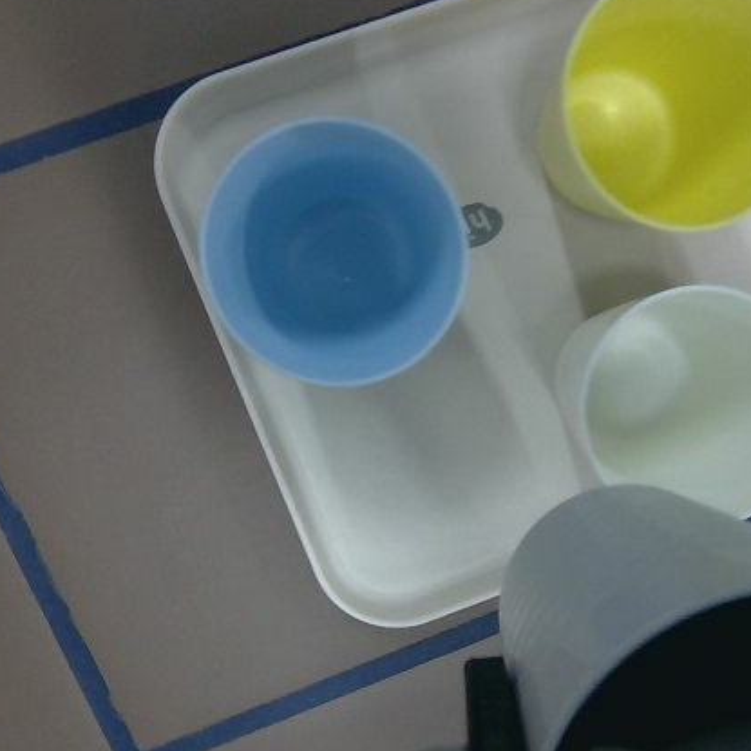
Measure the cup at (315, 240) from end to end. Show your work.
Real size ≈ 7.4 cm
Edges: (214, 190), (457, 312)
Size in pixels = √((457 − 214)² + (312 − 190)²) = 272 px
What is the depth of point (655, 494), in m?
0.18
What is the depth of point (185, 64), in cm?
30.0
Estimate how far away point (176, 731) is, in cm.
33.4
